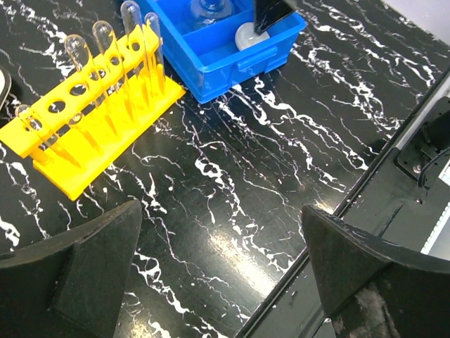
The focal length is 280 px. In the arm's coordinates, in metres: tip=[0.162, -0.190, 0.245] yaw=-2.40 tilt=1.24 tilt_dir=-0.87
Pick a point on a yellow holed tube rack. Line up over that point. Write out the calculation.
Yellow holed tube rack: pixel (91, 144)
Going straight down, the gripper lands at: (200, 248)
Offset right in the picture ≈ -0.149 m
Offset up in the picture ≈ 0.122 m
Picture right, in the arm's axes = (cos(yaw), sin(yaw)) = (cos(-2.40), sin(-2.40)) = (-0.737, -0.675)
Picture up, in the arm's axes = (-sin(yaw), cos(yaw)) = (0.675, -0.737)
Move = offset right × picture right + offset up × picture up = -0.149 × (-0.737, -0.675) + 0.122 × (0.675, -0.737) = (0.192, 0.011) m
Target = tip + move = (0.162, -0.190) + (0.192, 0.011) = (0.354, -0.179) m
Distance to move = √(0.192² + 0.011²) = 0.192 m
Already lined up (within 0.02 m)? 0.192 ≥ 0.02, so no
